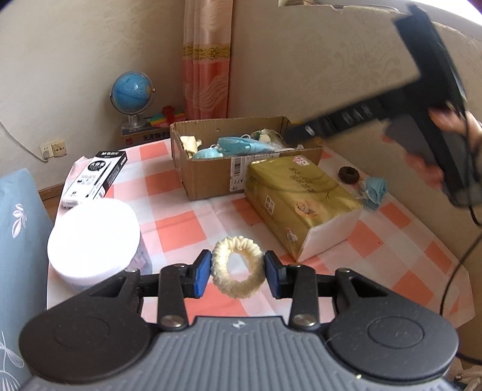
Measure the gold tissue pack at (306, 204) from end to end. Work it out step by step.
Real size ≈ 14.3 cm
Edges: (271, 158), (338, 244)
Size in pixels = √((338 − 271)² + (244 − 158)²) = 109 px
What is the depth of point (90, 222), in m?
0.181
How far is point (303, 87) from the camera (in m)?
0.518
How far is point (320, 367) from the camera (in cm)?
4.0
